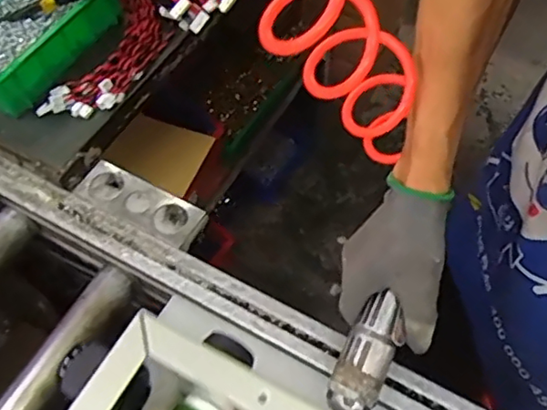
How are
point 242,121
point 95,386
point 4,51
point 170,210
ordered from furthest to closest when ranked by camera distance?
point 242,121 → point 4,51 → point 170,210 → point 95,386

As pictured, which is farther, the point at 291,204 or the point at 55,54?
the point at 291,204

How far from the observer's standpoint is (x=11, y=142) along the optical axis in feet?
2.27

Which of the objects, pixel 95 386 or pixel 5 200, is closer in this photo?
pixel 95 386

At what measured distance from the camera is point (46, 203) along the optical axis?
0.67 metres

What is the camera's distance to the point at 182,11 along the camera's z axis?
765 mm

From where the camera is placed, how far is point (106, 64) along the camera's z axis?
2.424 ft

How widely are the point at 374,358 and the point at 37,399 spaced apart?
1.053 feet

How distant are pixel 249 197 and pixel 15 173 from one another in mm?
819

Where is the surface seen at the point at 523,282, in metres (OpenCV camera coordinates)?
(0.226, 0.070, 0.533)

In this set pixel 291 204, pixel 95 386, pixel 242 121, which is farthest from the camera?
pixel 291 204

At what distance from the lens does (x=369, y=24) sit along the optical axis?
0.39 metres

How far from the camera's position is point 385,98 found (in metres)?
1.70

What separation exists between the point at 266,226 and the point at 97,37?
773 millimetres

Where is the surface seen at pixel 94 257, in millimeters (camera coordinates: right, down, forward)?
(-203, 59, 669)

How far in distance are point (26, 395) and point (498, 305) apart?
47.6 centimetres

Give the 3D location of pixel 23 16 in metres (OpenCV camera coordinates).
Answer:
(-0.338, -0.254, 0.780)

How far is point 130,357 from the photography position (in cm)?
24.4

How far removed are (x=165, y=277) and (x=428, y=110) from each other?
0.32 meters

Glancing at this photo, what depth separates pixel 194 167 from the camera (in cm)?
124.0

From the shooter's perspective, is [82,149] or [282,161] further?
[282,161]

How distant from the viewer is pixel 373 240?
1.666ft

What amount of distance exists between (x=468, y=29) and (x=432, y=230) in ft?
0.52
